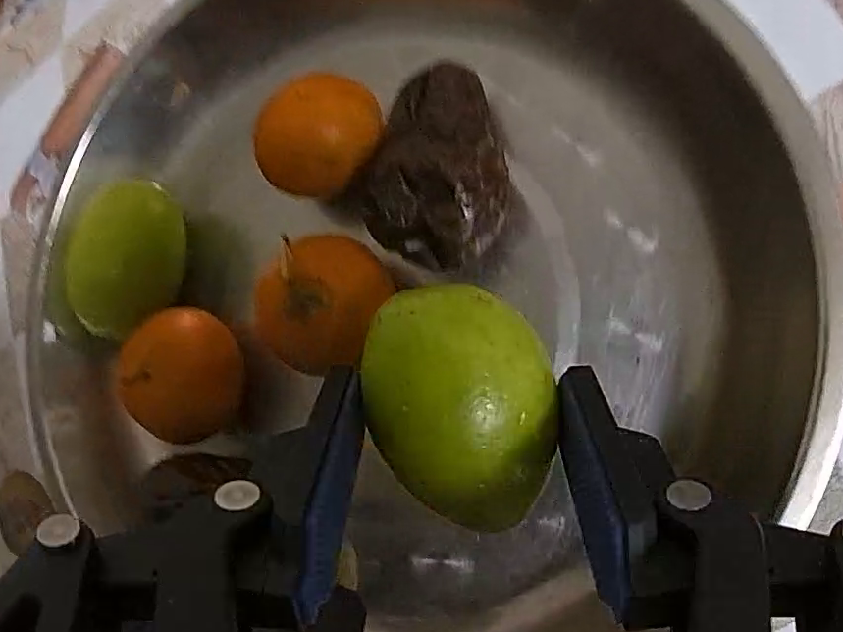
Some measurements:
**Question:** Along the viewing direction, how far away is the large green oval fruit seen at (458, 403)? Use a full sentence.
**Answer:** The distance from the camera to the large green oval fruit seen at (458, 403) comes out to 10.1 centimetres.

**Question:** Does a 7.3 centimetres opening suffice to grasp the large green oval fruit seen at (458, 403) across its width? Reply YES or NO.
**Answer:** YES

